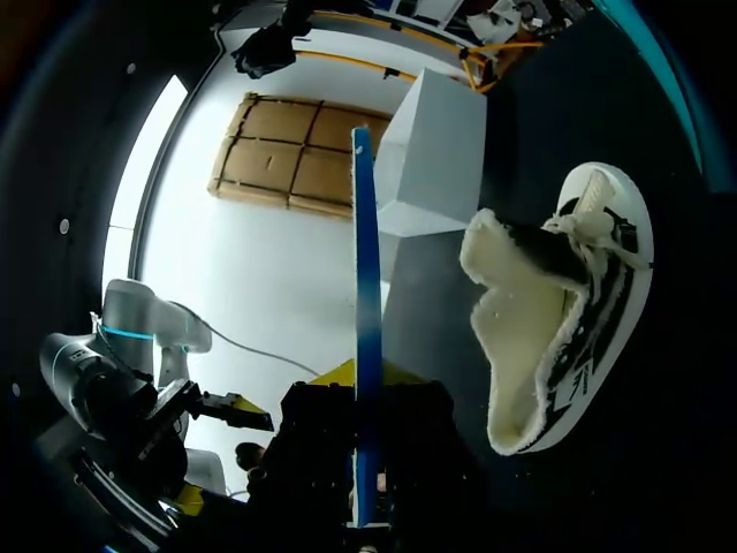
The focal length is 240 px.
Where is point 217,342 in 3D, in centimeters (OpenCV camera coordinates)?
(-107.1, 49.5, 143.0)

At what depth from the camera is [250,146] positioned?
52.05 inches

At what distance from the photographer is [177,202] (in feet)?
4.44

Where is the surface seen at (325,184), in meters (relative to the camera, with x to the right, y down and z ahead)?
(-0.263, -0.537, 1.404)

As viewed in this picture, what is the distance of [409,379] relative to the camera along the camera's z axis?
93mm

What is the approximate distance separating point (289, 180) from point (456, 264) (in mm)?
1293

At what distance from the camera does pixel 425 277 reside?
520 millimetres

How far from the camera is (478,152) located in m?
0.36

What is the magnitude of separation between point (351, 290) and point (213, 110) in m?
1.86

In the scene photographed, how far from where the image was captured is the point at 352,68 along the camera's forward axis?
146.9 cm

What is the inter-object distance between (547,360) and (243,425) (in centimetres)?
22.7

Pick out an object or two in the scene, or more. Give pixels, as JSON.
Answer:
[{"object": "shoe", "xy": [552, 333]}]

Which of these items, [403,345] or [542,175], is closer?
[542,175]

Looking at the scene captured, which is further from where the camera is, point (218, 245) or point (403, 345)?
point (218, 245)

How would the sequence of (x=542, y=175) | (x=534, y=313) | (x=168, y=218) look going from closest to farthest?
(x=534, y=313)
(x=542, y=175)
(x=168, y=218)

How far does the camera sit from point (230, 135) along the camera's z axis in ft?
4.23

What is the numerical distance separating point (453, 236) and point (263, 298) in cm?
139.1

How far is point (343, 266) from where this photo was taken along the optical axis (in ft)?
5.18
